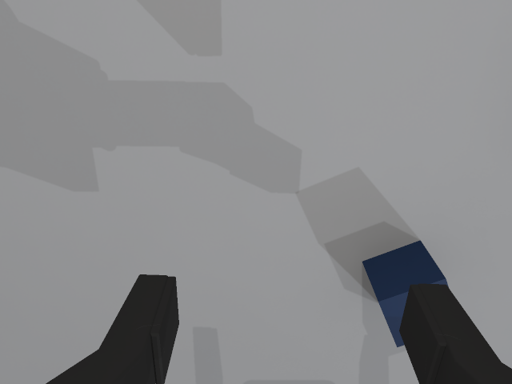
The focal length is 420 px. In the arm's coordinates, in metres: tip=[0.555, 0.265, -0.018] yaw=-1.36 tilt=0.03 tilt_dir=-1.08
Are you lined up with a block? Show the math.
Block: pixel (398, 278)
Going straight down, the gripper lands at: (279, 215)
Error right in the image: about 0.043 m
Error up in the image: about -0.016 m
Image right, in the arm's axes = (cos(yaw), sin(yaw)) = (cos(-1.36), sin(-1.36)) = (0.209, -0.978)
Image up, in the arm's axes = (-sin(yaw), cos(yaw)) = (0.978, 0.209)
Move = error right * image right + error up * image up = 0.043 * (0.209, -0.978) + (-0.016) * (0.978, 0.209) = (-0.007, -0.045) m
Target = tip + move = (0.555, 0.265) + (-0.007, -0.045) = (0.548, 0.220) m
Distance to move = sqrt((-0.007)^2 + (-0.045)^2) = 0.046 m
Lined up (within 0.02 m)? 0.046 >= 0.02, so no
